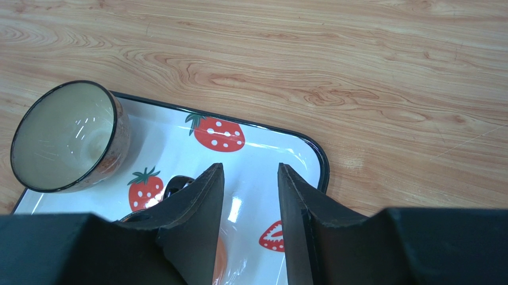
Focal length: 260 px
For alignment with the strawberry-printed white tray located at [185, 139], would you move the gripper left or right?
Answer:
left
To get my fingers lined up with the bowl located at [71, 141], which way and how far do I move sideways? Round it. Write numbers in words.
Answer:
left by twenty-three centimetres
What's the z-distance of the bowl from the camera? Round it. Write numbers in words.
Answer:
thirty-three centimetres
